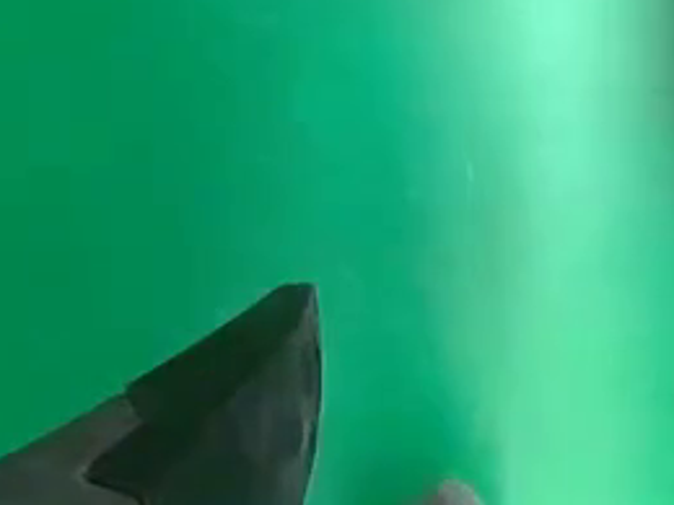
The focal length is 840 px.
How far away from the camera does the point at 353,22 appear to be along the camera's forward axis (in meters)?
0.309

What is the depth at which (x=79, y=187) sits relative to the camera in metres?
0.334

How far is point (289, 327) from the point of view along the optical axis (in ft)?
0.300

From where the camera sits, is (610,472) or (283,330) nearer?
(283,330)

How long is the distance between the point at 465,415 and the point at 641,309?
0.085 metres

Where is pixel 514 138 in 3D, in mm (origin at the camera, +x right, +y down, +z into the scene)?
(69, -44, 316)

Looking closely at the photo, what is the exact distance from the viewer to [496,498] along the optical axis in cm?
35.7

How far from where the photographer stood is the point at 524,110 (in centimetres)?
31.2

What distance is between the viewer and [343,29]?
0.310 m

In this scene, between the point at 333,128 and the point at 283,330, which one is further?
the point at 333,128

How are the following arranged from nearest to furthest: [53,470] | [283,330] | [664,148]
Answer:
1. [53,470]
2. [283,330]
3. [664,148]

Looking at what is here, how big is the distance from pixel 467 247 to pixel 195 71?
0.409 ft

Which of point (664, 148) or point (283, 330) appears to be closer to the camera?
point (283, 330)

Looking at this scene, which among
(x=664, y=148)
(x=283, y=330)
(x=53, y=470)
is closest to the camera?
(x=53, y=470)

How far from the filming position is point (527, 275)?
1.087ft

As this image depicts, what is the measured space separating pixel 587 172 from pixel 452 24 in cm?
7.8

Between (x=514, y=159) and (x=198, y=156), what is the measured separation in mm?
122

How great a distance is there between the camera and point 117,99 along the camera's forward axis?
324 mm

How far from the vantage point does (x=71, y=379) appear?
0.357 meters

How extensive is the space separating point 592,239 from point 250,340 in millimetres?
261

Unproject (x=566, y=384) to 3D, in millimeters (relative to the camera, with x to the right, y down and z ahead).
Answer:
(96, 55, 342)

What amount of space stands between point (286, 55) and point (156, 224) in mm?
83

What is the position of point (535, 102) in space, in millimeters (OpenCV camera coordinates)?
(77, -58, 311)
